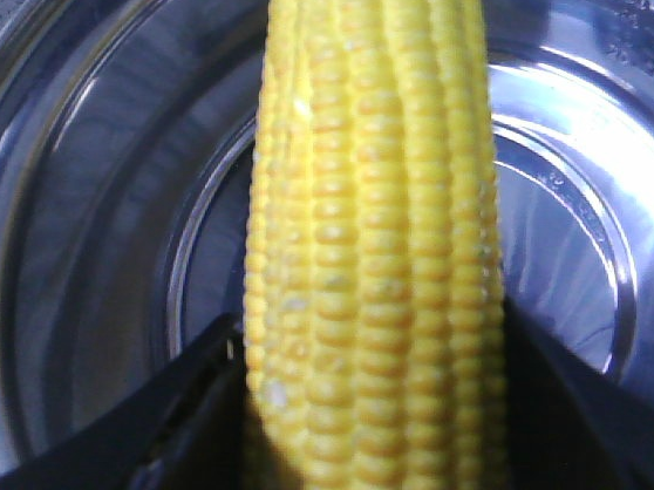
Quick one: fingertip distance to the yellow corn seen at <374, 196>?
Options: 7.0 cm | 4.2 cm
4.2 cm

